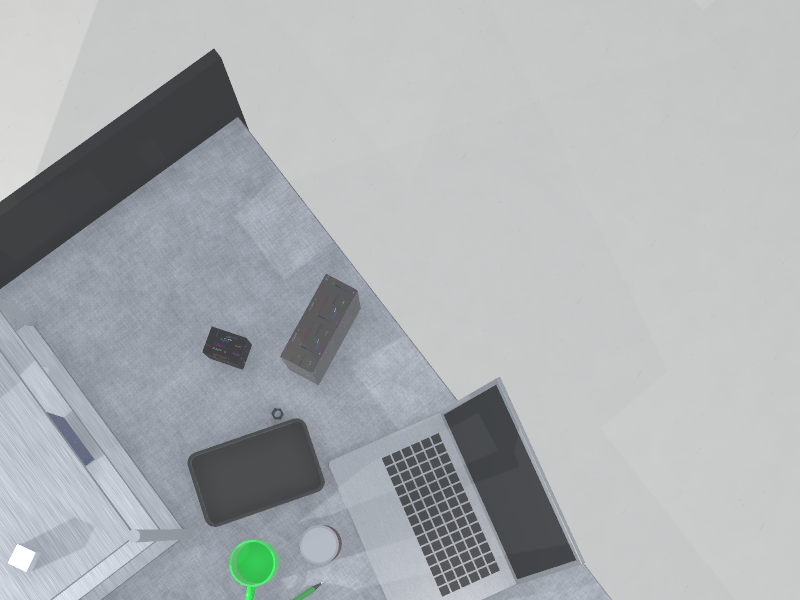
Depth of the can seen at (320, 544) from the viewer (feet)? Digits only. 7.3
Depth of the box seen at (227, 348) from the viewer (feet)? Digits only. 7.6
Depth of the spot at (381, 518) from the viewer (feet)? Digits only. 7.7
